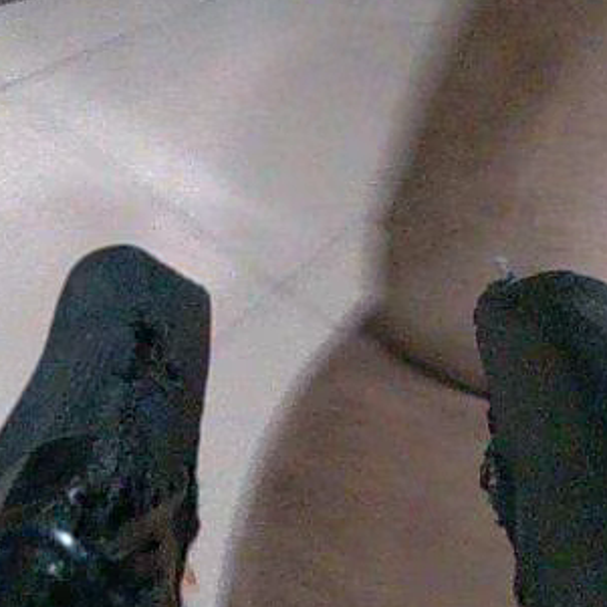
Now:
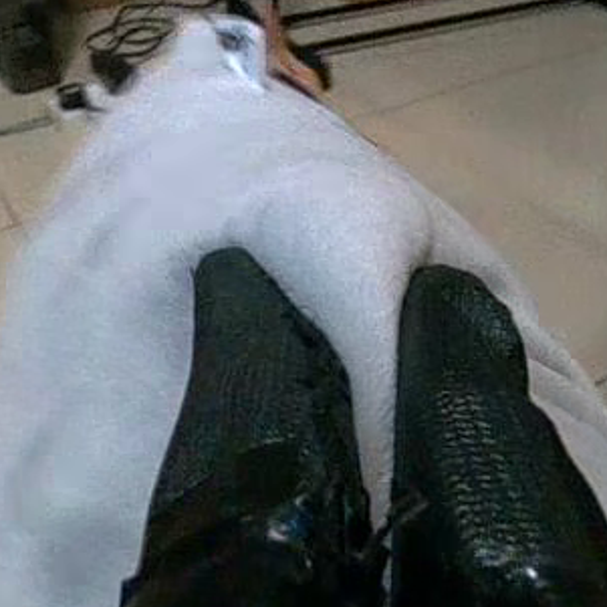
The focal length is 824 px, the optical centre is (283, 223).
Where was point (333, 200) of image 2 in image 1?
out of view
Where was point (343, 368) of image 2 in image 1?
on the gripper
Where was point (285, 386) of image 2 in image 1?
on the gripper
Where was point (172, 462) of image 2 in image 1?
on the gripper
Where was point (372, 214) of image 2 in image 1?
out of view
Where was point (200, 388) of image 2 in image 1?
on the gripper
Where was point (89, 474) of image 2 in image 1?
out of view
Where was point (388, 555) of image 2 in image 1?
on the gripper
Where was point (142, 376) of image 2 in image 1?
out of view
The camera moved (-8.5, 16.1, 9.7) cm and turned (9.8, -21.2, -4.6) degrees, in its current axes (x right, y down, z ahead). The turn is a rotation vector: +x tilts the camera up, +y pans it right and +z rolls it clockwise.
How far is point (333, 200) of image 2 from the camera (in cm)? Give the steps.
Match in image 1: out of view, so can't triangulate
Estimated depth ≈ 8.3 cm
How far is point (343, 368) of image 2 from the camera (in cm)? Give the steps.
Match in image 1: it moves with the camera, so can't triangulate
Estimated depth ≈ 7.0 cm
